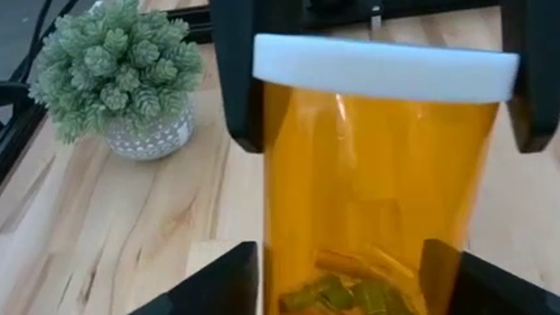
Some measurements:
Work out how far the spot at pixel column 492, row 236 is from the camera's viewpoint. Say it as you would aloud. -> thirty-one centimetres
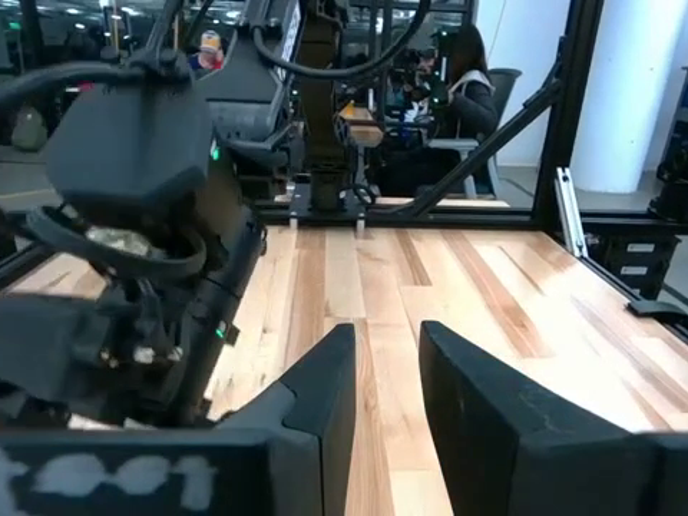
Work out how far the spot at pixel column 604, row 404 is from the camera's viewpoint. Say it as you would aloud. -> thirty-seven centimetres
